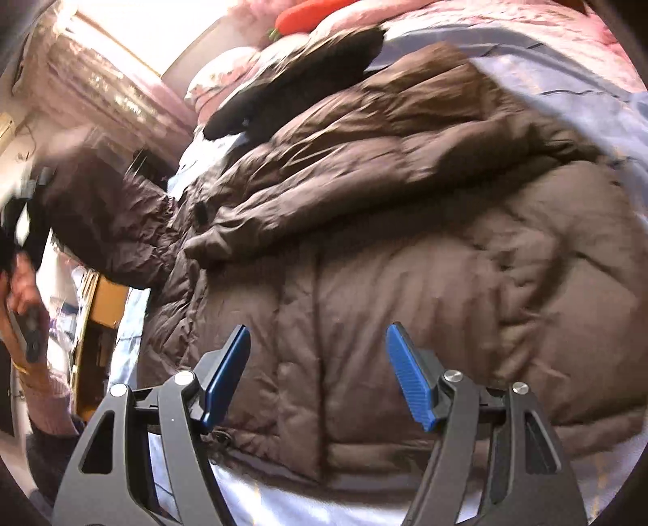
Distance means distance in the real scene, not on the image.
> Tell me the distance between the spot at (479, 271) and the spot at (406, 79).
approx. 22.8 cm
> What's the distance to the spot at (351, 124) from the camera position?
approx. 23.7 cm
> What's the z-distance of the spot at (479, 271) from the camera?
approx. 14.6 cm
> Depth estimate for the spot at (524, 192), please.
approx. 13.8 cm
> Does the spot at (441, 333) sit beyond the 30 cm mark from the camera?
no
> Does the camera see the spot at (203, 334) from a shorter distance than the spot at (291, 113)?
yes
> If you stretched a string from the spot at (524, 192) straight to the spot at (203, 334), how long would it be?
approx. 34.3 cm
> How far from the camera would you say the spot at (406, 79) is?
approx. 21.4 cm
